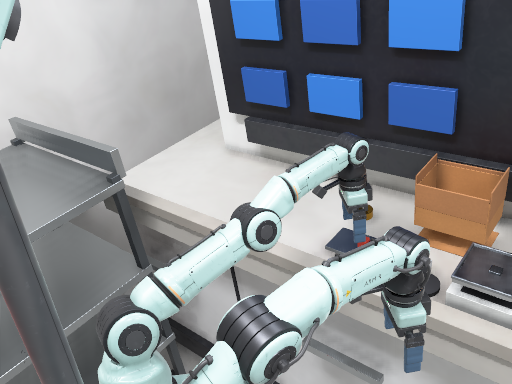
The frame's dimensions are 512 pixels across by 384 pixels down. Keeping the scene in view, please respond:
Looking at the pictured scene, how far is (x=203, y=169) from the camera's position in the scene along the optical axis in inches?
72.67

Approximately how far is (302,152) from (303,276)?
1008 millimetres

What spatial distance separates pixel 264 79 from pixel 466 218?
77.3 cm

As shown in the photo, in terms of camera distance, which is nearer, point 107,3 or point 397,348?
point 397,348

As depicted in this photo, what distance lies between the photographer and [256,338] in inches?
22.85

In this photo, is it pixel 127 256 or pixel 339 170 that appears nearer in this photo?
pixel 339 170

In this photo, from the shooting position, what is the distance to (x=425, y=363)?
1242 mm

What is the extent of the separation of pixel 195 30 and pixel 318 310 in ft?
7.928

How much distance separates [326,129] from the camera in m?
1.539

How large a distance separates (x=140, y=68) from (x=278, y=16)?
128.8cm

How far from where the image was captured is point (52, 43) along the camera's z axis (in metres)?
2.124

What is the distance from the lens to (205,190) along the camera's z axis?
1.705 m

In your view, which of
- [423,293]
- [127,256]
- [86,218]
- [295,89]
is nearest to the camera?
[423,293]

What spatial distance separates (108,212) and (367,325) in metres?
1.697

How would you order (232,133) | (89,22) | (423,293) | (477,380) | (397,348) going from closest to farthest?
1. (423,293)
2. (477,380)
3. (397,348)
4. (232,133)
5. (89,22)

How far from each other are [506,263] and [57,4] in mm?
2035

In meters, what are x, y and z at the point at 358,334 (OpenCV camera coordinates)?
(0.295, 0.410, 1.363)

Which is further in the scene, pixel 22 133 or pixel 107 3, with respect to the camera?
pixel 107 3

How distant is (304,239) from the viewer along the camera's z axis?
138.0 cm

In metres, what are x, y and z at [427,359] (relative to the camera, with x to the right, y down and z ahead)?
(0.445, 0.434, 1.229)

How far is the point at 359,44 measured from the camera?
1.317 meters

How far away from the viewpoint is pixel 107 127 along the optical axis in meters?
2.443

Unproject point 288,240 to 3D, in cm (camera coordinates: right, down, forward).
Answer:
(9.5, 14.2, 138.7)
